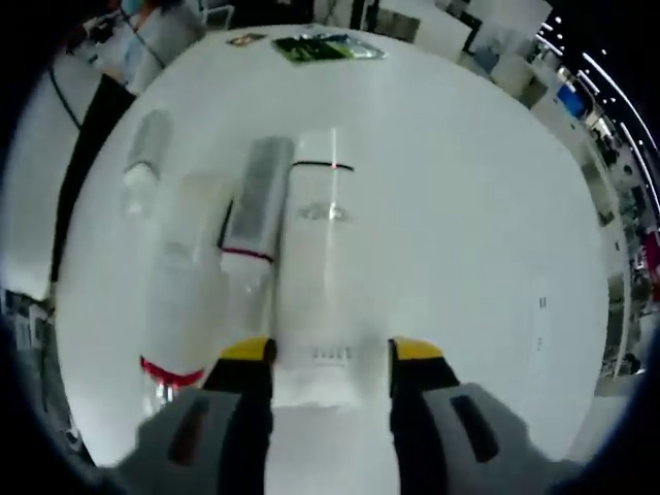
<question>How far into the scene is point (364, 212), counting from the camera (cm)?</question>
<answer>It's 15.3 centimeters away.</answer>
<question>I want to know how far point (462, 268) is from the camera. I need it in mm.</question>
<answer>The depth is 150 millimeters.</answer>
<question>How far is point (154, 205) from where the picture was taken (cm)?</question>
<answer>I'd estimate 13.7 centimeters.</answer>
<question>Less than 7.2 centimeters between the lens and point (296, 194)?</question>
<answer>no</answer>
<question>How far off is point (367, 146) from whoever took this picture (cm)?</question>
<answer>Maybe 17.2 centimeters.</answer>
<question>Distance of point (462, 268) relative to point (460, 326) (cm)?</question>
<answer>Looks like 4.6 centimeters.</answer>
